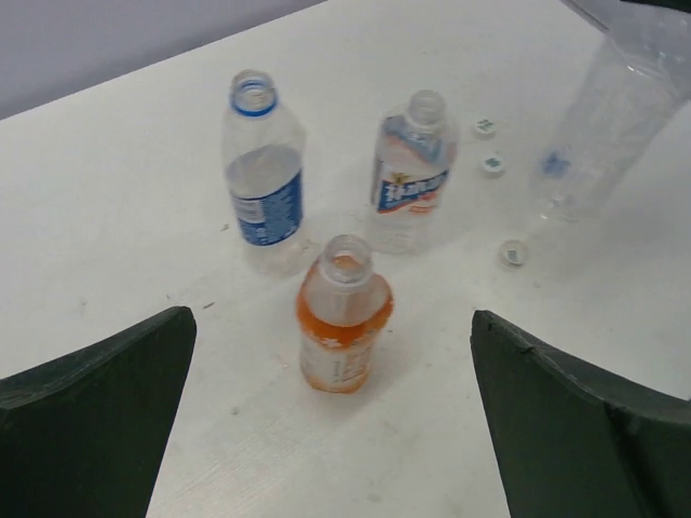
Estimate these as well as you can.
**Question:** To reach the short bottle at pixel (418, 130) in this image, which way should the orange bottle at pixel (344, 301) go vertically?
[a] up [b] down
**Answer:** a

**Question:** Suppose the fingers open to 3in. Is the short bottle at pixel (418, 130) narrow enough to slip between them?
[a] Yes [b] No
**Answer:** a

